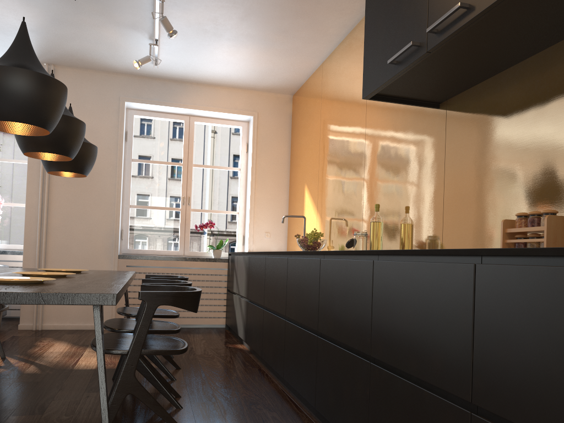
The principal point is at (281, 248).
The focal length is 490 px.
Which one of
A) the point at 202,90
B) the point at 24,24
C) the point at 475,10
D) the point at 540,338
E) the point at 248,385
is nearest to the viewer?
the point at 540,338

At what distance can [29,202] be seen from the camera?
5080mm

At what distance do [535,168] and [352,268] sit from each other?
88cm

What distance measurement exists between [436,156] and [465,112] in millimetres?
313

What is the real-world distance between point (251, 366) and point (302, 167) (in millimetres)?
2429

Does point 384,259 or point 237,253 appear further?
point 237,253

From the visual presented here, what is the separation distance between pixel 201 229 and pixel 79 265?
1361 millimetres

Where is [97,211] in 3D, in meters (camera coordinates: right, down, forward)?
(-1.99, -0.40, 5.25)

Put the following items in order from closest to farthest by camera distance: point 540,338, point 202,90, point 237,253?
point 540,338, point 237,253, point 202,90

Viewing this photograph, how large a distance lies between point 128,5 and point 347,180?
2.23 meters

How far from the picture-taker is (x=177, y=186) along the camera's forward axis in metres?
55.2

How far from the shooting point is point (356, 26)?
4017mm

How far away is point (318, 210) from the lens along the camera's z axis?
4745 millimetres

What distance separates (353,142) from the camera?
157 inches

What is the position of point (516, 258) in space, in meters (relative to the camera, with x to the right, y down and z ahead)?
(0.58, 0.03, 1.21)

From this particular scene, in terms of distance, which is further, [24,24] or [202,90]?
[202,90]

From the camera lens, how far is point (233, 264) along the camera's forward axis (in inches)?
206

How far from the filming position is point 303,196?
524cm

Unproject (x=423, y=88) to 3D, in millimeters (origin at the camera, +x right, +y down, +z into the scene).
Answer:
(741, -835, 2545)

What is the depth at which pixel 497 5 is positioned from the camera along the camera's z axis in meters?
1.66

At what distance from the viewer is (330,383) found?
233cm

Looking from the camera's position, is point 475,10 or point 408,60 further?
point 408,60

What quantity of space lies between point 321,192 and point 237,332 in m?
1.60
